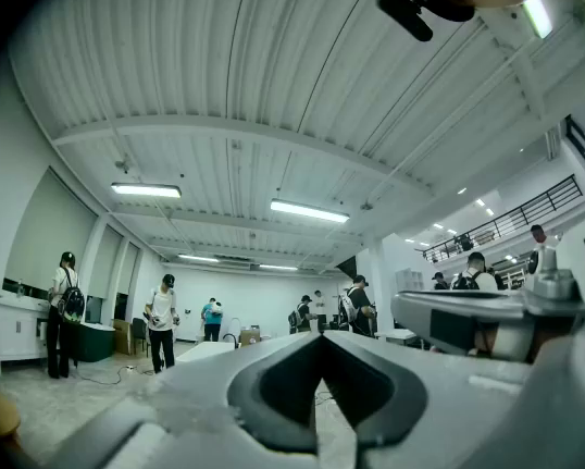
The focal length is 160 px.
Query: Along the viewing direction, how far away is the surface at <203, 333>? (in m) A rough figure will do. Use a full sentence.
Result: In this image, the depth of the surface at <203, 333> is roughly 3.75 metres.
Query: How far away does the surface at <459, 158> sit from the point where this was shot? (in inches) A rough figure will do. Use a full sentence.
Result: The camera sees the surface at <459, 158> at a depth of 55 inches.
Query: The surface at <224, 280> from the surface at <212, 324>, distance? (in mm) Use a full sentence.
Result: Measured in 3D, the distance from the surface at <224, 280> to the surface at <212, 324> is 1308 millimetres.
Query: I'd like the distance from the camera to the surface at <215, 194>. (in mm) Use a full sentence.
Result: From the lens, the surface at <215, 194> is about 2499 millimetres away.
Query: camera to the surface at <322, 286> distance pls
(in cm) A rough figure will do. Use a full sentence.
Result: Looking through the camera, the surface at <322, 286> is about 496 centimetres away.
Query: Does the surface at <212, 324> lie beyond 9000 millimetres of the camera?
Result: No.
